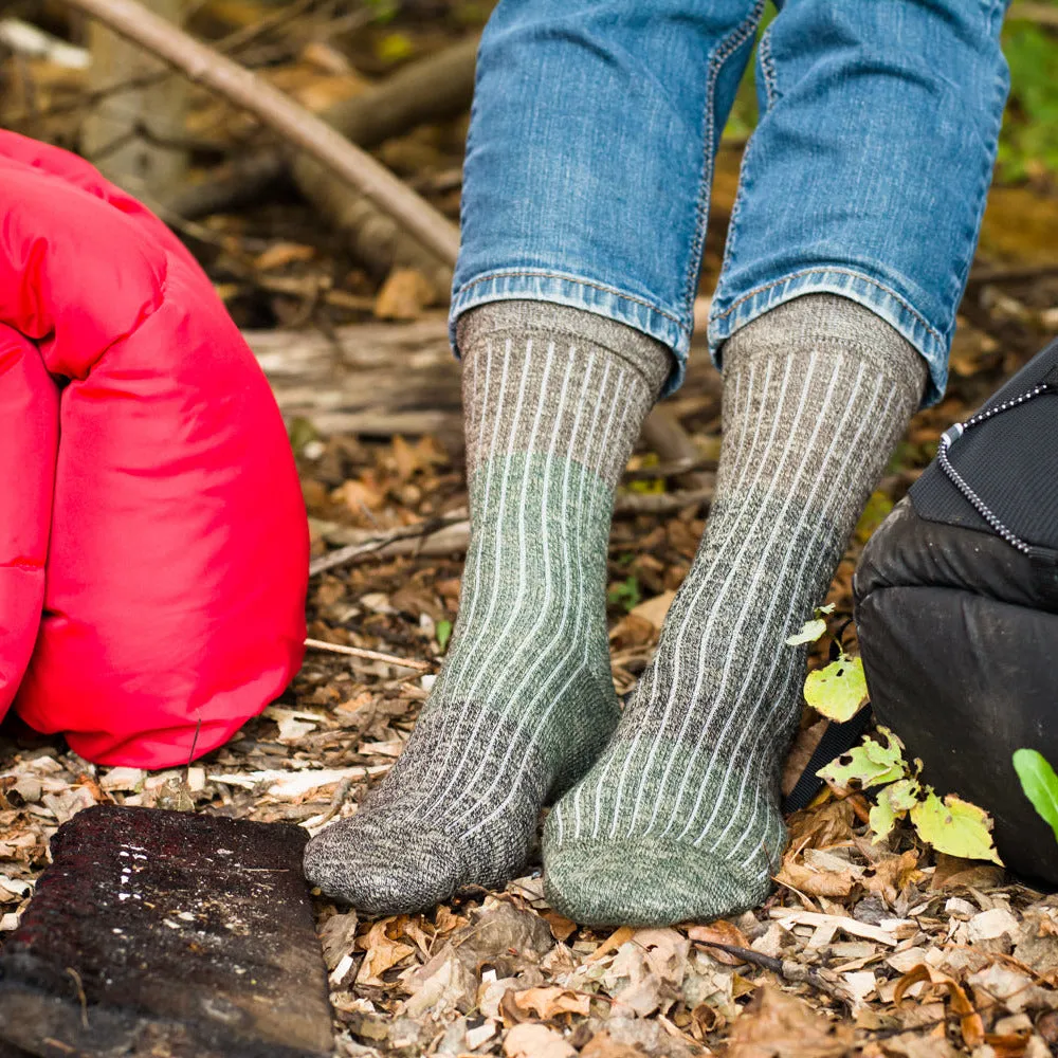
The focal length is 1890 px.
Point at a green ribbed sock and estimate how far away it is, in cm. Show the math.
Location: (739, 628)
Endpoints: (628, 920), (853, 303)
Apparent size = √((853 − 628)² + (920 − 303)²) = 657 px
Physical size ≈ 30.7 cm
Depth = focal length × physical size / apparent size = 1890 × 30.7 / 657 = 88.3 cm
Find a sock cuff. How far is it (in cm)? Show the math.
Location: (568, 328)
Endpoints: (464, 313), (672, 360)
Apparent size = √((672 − 464)² + (360 − 313)²) = 213 px
Physical size ≈ 10.5 cm
Depth = focal length × physical size / apparent size = 1890 × 10.5 / 213 = 93.2 cm
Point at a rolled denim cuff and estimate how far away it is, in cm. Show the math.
Location: (851, 290)
Endpoints: (715, 301), (950, 336)
Apparent size = √((950 − 715)² + (336 − 301)²) = 238 px
Physical size ≈ 11.4 cm
Depth = focal length × physical size / apparent size = 1890 × 11.4 / 238 = 90.5 cm
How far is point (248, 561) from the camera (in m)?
0.95
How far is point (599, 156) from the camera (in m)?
0.94
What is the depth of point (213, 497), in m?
0.93
